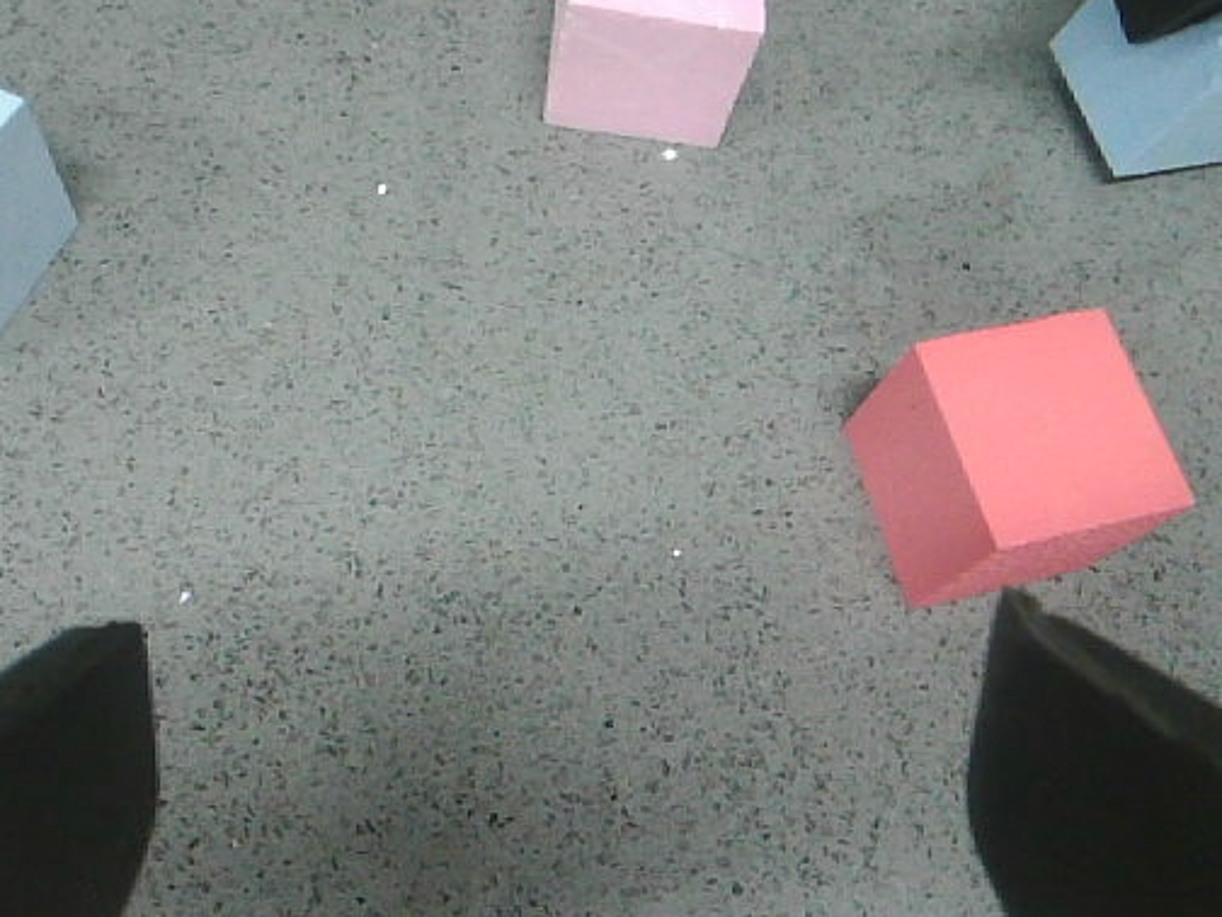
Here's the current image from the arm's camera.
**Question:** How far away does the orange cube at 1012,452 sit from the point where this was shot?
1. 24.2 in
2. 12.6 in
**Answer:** 2

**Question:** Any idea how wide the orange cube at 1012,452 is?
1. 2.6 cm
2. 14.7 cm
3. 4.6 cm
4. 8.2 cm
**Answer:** 4

